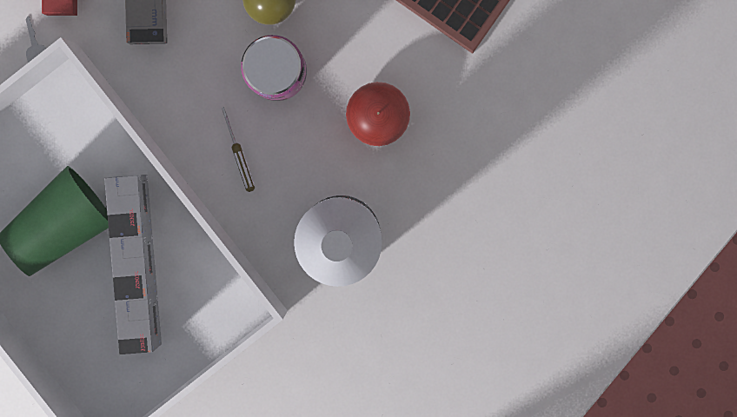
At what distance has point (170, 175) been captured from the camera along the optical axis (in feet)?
6.728

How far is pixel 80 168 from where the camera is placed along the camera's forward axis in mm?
2152

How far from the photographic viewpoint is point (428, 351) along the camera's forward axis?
215.9 cm

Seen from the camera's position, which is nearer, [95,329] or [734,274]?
[95,329]

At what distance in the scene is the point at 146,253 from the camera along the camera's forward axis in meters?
2.083

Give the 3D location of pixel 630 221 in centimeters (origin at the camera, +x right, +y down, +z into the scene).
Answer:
(29.4, 1.4, 215.6)

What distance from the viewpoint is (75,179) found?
2.137 meters

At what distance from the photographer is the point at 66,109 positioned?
84.64 inches

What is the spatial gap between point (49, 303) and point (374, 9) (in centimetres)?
49.0

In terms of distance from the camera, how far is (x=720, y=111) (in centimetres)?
215.3

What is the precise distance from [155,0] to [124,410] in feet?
1.508

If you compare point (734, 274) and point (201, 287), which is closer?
point (201, 287)

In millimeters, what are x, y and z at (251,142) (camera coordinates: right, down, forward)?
(-131, -75, 2154)

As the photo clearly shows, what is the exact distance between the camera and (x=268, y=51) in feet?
6.625

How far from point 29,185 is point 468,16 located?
526mm

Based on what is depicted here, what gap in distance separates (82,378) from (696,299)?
1077mm

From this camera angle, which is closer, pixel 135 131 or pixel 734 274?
pixel 135 131
